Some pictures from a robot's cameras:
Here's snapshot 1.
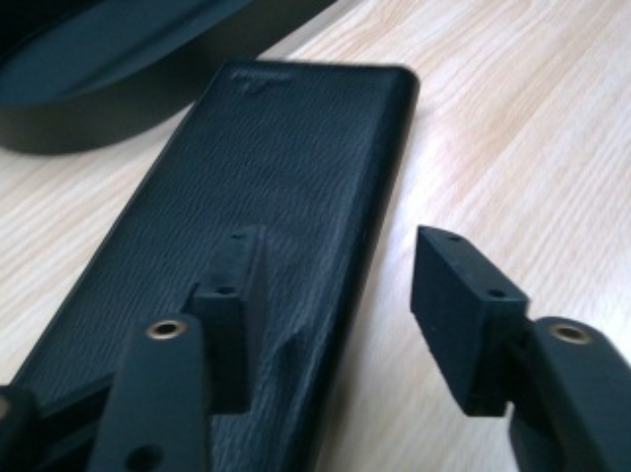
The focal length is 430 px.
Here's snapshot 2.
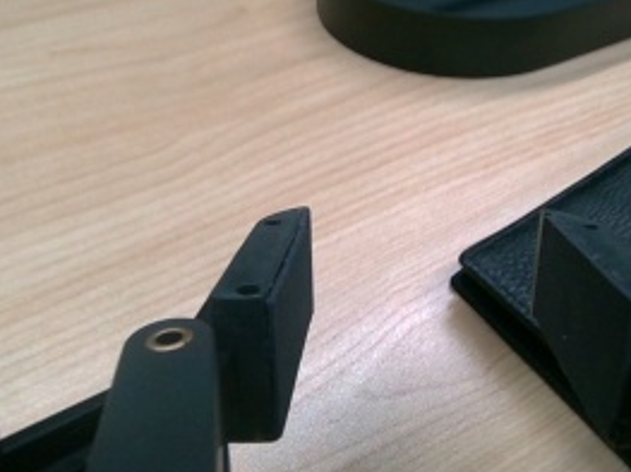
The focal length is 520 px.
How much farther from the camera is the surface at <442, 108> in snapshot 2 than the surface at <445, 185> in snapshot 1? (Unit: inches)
1.9 in.
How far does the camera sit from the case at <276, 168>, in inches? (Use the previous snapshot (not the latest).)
Around 6.4 in.
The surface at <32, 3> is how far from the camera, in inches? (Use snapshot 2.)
Around 11.7 in.
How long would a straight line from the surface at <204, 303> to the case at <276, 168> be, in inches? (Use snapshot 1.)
Around 3.9 in.
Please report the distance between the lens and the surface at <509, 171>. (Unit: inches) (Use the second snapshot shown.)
Around 7.6 in.
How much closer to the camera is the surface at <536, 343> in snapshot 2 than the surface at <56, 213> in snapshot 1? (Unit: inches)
1.6 in.
